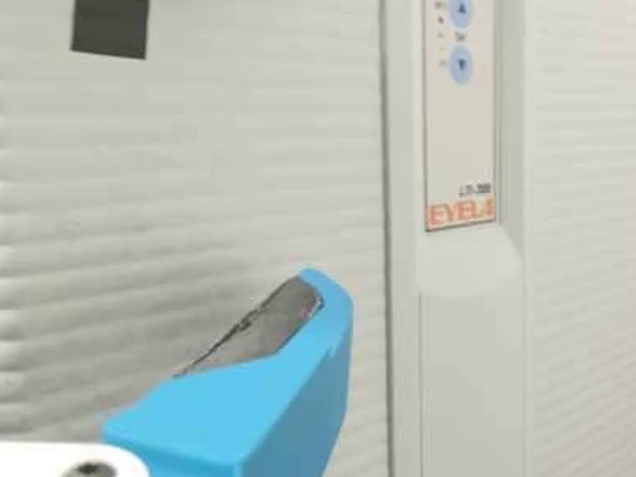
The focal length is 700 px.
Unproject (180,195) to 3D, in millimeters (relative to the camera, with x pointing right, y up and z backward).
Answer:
(-33, 10, -170)

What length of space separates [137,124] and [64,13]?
2.7 centimetres

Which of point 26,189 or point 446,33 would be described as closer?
point 26,189

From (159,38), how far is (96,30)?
15 millimetres

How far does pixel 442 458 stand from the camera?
0.236 meters

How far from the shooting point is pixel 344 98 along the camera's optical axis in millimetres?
199

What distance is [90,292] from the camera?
0.521ft

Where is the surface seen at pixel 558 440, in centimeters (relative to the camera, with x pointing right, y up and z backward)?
(9.3, -7.8, -27.8)

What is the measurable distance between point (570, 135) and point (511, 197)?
0.039 metres

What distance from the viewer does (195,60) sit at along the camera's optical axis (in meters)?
0.169

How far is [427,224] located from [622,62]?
0.120m

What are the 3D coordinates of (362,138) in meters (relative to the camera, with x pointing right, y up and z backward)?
(0.013, 0.029, -0.204)

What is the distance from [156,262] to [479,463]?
5.67 inches

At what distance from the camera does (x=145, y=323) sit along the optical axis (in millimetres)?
167

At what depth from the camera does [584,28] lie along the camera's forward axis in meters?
0.262

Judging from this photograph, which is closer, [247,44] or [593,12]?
[247,44]

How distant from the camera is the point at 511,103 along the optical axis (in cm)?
24.3

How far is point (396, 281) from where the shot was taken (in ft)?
0.708

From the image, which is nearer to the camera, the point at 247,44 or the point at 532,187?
the point at 247,44

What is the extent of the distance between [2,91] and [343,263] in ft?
0.327

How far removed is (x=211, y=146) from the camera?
173mm
